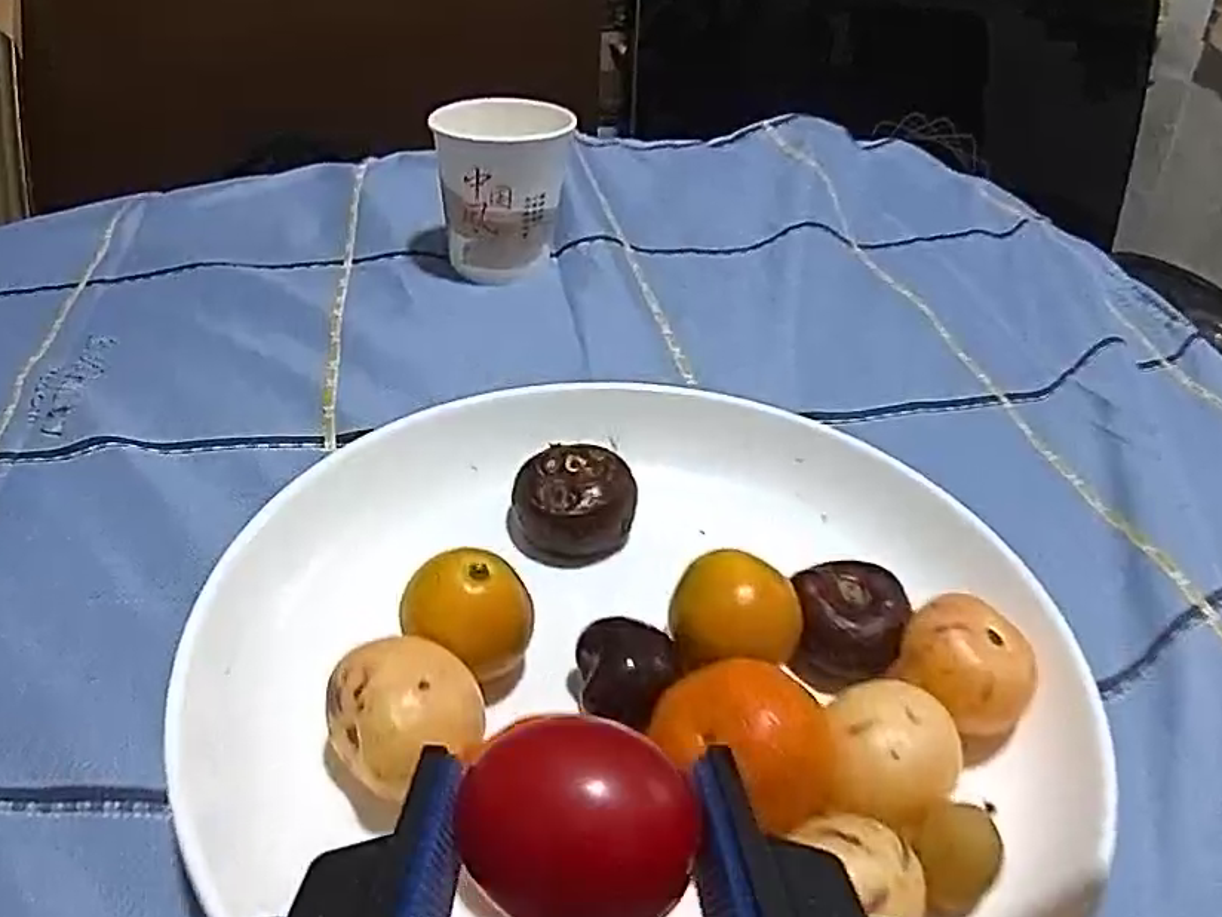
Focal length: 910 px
- Suppose the paper cup at <499, 152> gets carried past the smaller dark fruit at <853, 607> to its far side. Would it go left or right across the image?
= right
- Cropping in from just one edge, from which edge, bottom or top, would the paper cup at <499, 152> survive longer than the smaller dark fruit at <853, 607>?
= bottom
- A curtain drawn sideways across the camera's view hides the paper cup at <499, 152> sooner than the smaller dark fruit at <853, 607>. Was it drawn from the left or right?
= left
- When the white oval plate at <318, 567> is dragged toward the photo's centre, which side of it leads, right or left?
= right
- With only the camera's flash as light, would the smaller dark fruit at <853, 607> receive less flash light than the paper cup at <499, 152>?
= no
